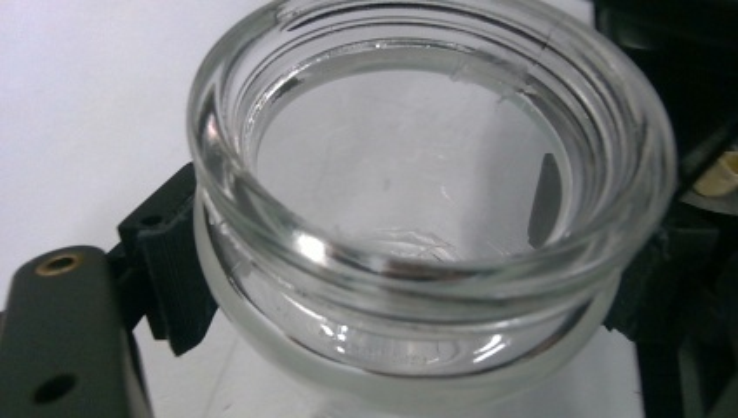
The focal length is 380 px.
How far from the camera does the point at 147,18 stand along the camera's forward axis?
0.321m

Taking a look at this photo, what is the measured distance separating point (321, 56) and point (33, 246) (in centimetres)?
19.0

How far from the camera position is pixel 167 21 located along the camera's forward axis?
1.049ft

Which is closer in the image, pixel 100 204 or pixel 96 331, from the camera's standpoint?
pixel 96 331

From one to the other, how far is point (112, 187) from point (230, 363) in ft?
0.439

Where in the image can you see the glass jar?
(427,209)

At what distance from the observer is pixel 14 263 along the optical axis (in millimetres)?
199

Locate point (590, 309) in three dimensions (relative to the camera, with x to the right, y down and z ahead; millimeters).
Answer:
(47, 21, 79)

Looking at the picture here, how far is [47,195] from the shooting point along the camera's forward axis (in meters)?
0.223

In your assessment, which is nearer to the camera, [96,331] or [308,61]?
[96,331]

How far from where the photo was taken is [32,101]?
0.262 m

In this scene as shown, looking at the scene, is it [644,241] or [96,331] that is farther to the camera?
[644,241]

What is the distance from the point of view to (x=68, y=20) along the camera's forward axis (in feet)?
1.035

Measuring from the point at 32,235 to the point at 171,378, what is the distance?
0.390ft

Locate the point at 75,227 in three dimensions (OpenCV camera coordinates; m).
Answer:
(-0.167, 0.010, 0.213)

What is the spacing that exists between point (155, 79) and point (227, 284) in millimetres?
266

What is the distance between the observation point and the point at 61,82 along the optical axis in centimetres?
27.4

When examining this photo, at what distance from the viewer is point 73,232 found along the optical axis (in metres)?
0.211
